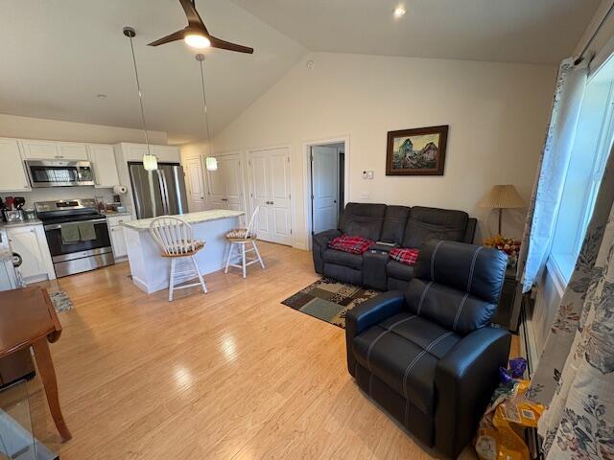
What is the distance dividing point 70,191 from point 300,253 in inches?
161

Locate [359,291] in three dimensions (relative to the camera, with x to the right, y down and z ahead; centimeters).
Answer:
(65, 77, 317)

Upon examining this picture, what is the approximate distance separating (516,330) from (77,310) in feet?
15.0

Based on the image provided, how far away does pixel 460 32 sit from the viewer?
227cm

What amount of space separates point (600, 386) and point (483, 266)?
1.06m

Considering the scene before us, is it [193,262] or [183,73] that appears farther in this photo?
[183,73]

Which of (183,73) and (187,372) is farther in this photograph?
(183,73)

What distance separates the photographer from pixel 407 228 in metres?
3.36

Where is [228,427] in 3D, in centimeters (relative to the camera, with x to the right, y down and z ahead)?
(-47, 120, 154)

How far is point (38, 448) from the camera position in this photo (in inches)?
53.9

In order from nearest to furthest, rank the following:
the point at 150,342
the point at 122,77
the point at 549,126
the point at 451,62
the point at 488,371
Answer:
the point at 488,371
the point at 549,126
the point at 150,342
the point at 451,62
the point at 122,77

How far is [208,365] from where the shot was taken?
2.04m

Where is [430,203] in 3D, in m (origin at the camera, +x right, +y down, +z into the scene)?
(1.66, -0.35, 3.43)

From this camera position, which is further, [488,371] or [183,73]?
[183,73]

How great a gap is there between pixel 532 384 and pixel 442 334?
49 cm

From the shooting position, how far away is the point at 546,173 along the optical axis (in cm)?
175

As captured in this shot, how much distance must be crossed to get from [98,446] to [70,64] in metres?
4.07

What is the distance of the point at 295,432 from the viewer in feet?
4.91

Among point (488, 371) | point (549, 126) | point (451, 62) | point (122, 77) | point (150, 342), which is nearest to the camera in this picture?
point (488, 371)

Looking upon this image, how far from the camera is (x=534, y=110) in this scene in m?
2.65

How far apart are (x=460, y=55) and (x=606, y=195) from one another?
109 inches

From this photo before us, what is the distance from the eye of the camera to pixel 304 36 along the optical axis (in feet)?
11.4

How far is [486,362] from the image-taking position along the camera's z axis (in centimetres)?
130
